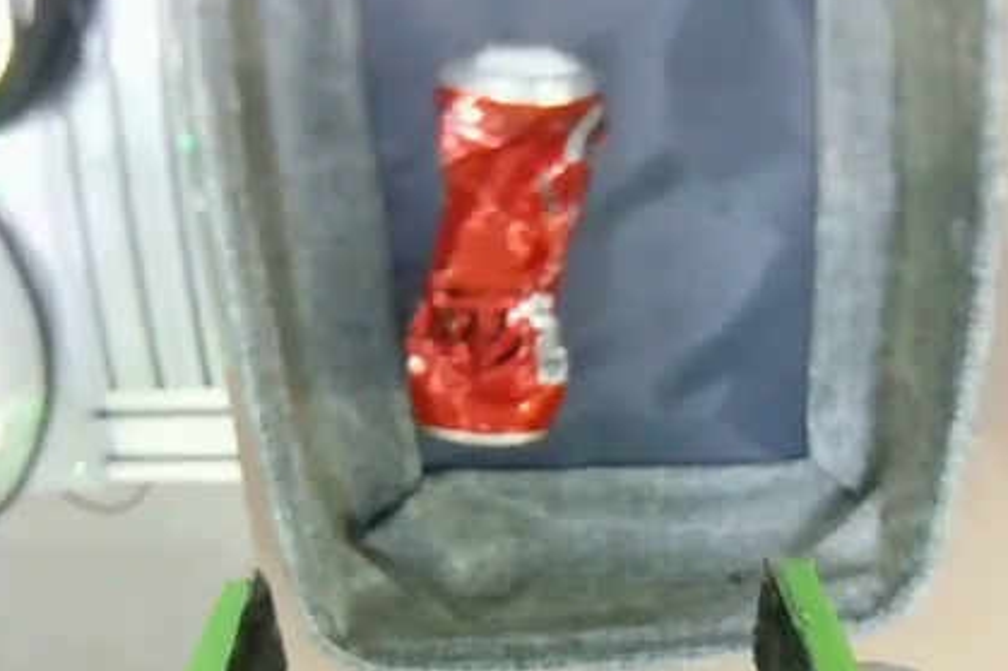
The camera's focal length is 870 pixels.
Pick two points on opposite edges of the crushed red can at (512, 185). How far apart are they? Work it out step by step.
Physical size: about 12.5 cm
Edge pixels: (479, 443), (530, 47)
Apparent size = sqrt((530 - 479)^2 + (443 - 47)^2) = 399 px
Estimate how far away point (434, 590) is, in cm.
32.9
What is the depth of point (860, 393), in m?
0.31
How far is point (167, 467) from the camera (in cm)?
51.0
